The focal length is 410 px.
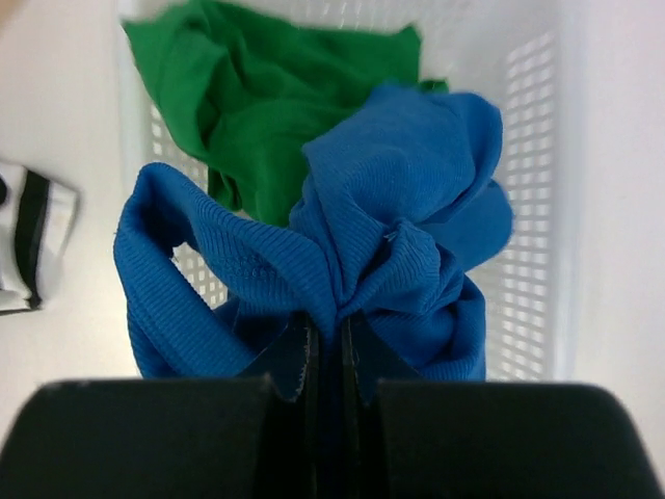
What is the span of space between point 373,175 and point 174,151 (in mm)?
170

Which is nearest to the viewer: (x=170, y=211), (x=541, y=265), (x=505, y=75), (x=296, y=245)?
(x=296, y=245)

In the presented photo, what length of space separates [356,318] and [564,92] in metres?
0.332

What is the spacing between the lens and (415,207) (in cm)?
14.0

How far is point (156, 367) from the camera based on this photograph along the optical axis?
0.402 ft

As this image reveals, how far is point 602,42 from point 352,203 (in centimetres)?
35.1

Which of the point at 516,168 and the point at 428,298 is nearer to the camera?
the point at 428,298

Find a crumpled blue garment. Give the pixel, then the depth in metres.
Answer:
[405,208], 0.137 metres

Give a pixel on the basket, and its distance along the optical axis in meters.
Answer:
(530, 94), 0.294 meters

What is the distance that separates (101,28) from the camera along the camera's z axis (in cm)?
31.6

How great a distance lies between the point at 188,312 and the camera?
0.394ft

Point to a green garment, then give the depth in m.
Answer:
(270, 104), 0.251 m

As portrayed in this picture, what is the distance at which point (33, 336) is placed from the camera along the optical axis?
1.104ft

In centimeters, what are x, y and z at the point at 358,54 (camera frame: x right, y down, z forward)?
(1.5, -13.7, 27.9)

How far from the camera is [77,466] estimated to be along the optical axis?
3.0cm

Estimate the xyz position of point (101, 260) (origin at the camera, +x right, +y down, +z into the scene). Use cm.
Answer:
(-19.4, 0.5, 33.4)

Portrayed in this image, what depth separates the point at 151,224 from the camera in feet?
0.430

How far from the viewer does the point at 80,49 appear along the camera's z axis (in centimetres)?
31.7

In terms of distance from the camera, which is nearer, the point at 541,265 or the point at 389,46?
the point at 389,46

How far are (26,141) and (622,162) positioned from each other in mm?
499
